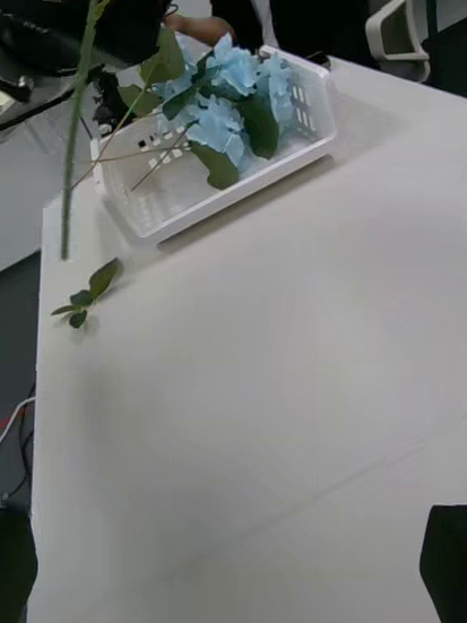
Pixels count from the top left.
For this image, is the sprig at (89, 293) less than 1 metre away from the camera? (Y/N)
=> Y
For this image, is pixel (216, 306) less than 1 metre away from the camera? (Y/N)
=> Y
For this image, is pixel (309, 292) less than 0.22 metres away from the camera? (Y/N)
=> N
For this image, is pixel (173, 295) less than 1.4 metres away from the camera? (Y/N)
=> Y
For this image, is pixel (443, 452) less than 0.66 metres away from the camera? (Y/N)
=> Y
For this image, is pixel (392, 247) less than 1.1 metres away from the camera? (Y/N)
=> Y
